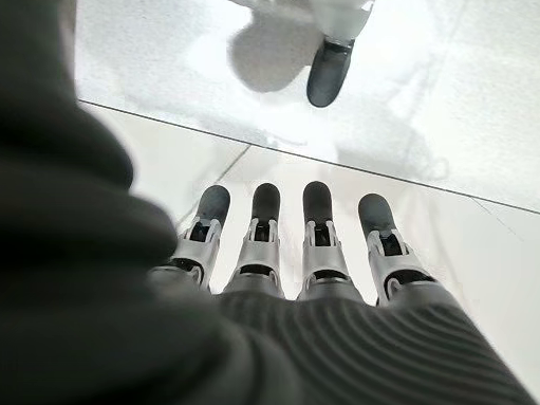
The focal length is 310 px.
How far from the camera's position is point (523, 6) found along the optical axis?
49.5cm

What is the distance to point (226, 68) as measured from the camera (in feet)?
2.03

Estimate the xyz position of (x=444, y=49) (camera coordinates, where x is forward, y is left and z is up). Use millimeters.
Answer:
(538, -297, 262)

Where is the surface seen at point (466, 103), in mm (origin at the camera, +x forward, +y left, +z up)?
(569, -354, 180)

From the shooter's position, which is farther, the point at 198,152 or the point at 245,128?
the point at 245,128

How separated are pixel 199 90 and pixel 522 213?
659 mm

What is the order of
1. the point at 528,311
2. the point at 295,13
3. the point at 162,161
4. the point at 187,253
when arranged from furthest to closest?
the point at 295,13
the point at 162,161
the point at 528,311
the point at 187,253

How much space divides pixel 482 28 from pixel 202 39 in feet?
1.61

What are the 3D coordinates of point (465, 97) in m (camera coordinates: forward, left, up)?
(0.565, -0.350, 0.188)

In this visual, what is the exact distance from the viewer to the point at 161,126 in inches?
22.74

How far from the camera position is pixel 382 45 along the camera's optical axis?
0.55 metres

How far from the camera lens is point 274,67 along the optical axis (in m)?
0.60

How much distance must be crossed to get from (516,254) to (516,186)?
29.9 cm

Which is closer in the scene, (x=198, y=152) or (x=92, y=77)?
(x=198, y=152)

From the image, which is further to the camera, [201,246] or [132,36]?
[132,36]

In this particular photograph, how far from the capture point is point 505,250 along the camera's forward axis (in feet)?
1.33

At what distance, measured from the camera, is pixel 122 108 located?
2.236ft

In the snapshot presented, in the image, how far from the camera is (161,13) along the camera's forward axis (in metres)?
0.60

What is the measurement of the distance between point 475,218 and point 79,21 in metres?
0.81

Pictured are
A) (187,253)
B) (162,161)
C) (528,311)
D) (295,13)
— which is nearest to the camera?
(187,253)

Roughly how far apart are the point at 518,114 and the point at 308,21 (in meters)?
0.41

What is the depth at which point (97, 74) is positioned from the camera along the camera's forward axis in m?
0.66
